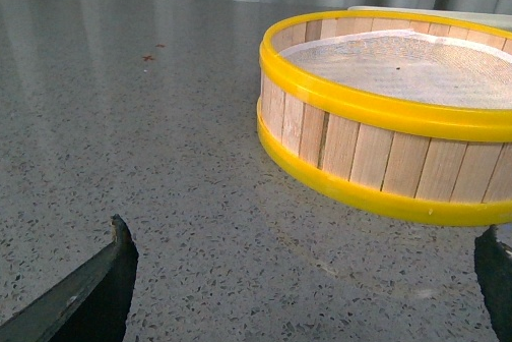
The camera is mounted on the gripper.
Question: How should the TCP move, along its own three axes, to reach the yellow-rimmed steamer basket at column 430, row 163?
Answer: right by 2.9 inches, down by 1.3 inches, forward by 3.9 inches

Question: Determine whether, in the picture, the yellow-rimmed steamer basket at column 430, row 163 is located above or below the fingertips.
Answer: above

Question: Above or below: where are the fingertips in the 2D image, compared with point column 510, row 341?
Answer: above

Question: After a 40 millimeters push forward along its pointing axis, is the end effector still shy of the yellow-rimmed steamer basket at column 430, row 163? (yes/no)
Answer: yes

